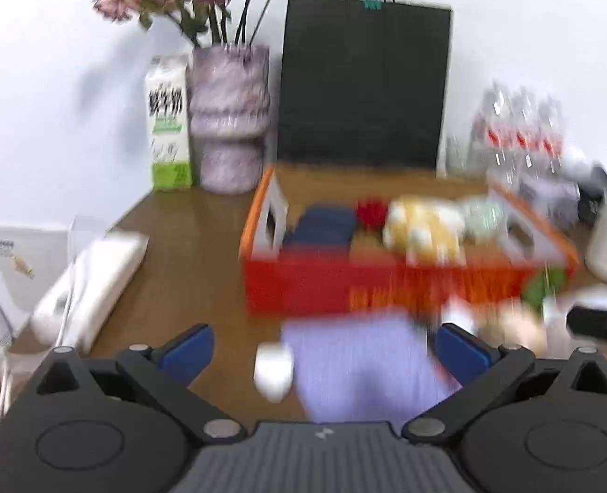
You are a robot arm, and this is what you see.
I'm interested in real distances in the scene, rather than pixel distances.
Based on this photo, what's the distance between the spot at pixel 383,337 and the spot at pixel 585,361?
about 192mm
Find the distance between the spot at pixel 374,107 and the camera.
about 486mm
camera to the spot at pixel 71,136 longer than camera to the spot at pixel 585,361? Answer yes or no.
yes
